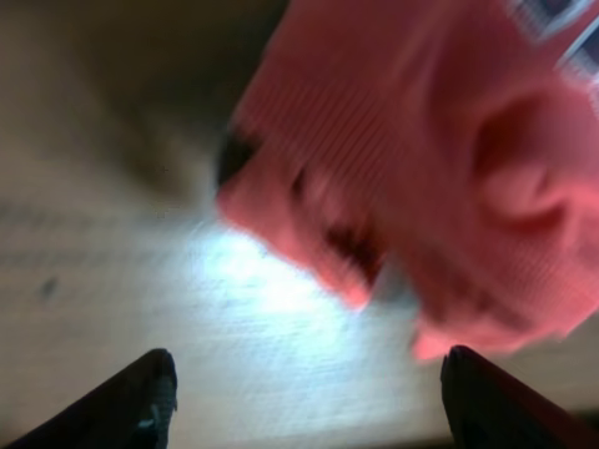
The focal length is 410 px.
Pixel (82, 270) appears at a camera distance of 14.3 cm.
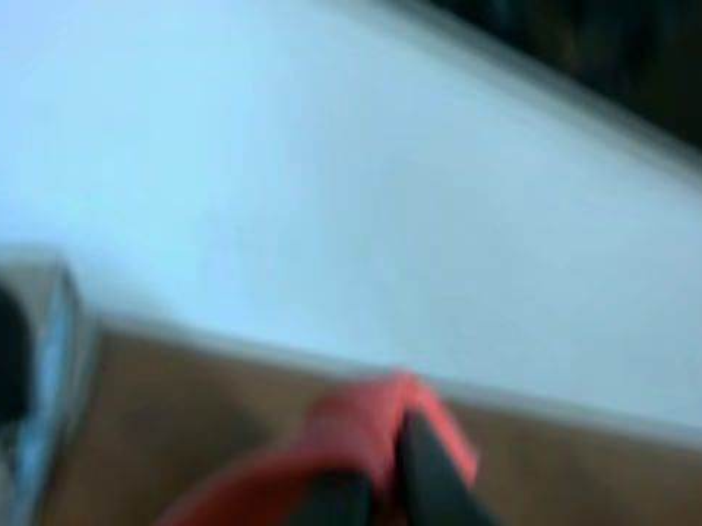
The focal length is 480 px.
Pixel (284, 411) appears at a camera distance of 51.9 cm.
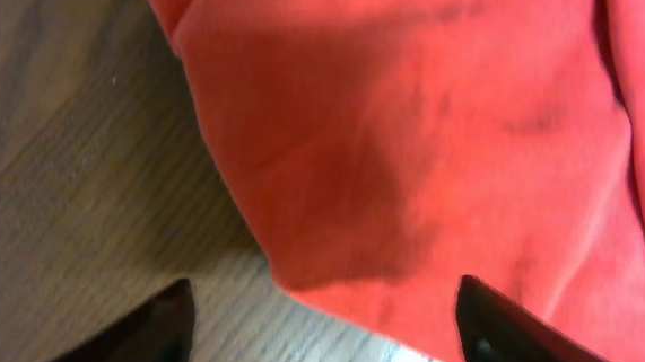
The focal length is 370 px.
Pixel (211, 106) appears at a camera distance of 12.3 cm.
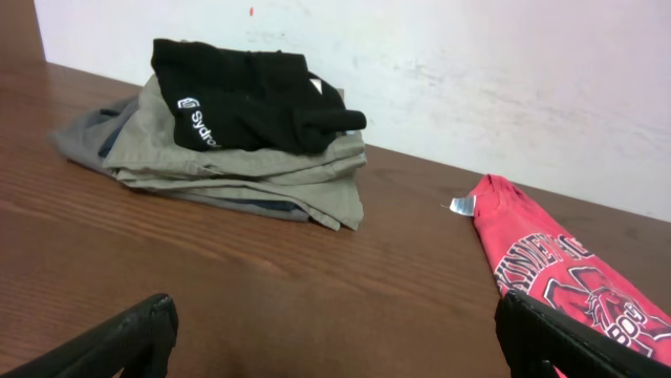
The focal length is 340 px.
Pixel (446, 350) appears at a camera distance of 29.5 cm.
